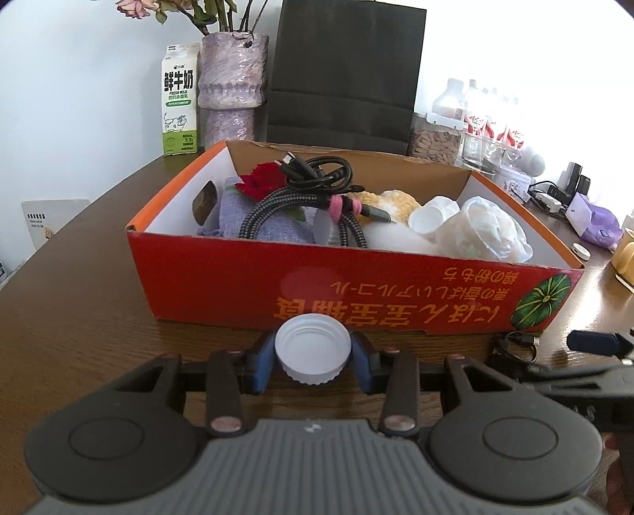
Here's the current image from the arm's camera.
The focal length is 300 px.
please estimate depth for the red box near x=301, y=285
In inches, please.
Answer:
Around 6.4 in
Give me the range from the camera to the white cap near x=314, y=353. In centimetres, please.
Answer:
Around 13.9 cm
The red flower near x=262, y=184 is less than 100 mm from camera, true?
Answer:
No
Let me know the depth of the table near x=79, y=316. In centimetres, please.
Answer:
Around 17.6 cm
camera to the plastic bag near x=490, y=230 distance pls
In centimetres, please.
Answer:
Around 15.5 cm
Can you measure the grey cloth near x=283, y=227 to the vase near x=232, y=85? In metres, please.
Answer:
Around 0.380 m
